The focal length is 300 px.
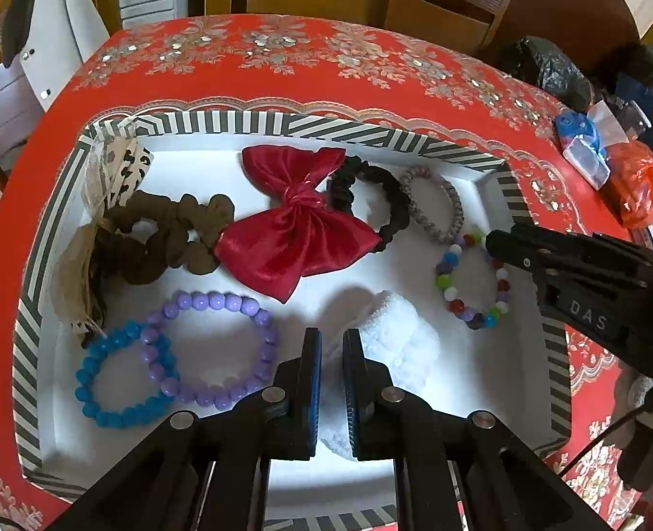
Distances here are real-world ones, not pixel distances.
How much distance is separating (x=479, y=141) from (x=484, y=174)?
0.083m

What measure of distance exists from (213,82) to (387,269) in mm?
231

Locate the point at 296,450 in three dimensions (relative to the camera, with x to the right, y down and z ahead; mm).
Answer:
(-7, 44, 60)

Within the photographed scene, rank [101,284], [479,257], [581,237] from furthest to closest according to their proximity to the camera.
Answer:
1. [479,257]
2. [581,237]
3. [101,284]

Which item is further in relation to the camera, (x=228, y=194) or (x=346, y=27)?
(x=346, y=27)

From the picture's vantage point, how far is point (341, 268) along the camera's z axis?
0.158 m

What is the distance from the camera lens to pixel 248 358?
0.143 meters

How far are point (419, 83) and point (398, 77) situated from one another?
0.028m

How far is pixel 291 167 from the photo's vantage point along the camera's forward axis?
0.175 meters

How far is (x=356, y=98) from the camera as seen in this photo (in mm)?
251

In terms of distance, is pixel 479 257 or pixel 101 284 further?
pixel 479 257

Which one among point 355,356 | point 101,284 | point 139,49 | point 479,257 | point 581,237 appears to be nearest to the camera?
point 355,356

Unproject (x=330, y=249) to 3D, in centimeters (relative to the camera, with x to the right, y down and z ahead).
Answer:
(0.2, -0.8, 15.7)

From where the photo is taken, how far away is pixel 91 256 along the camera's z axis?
4.36 inches

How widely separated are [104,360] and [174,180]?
121mm

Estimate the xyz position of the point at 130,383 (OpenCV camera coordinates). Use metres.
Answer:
(-0.103, 0.062, 0.122)

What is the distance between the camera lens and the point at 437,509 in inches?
1.48

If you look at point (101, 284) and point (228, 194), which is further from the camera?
point (228, 194)

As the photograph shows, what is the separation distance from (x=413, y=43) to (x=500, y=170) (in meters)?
0.309

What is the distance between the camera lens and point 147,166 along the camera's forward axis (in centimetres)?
16.6

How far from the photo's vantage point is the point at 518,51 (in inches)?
20.34

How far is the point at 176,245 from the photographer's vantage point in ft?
0.457

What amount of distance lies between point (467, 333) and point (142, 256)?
19.9cm
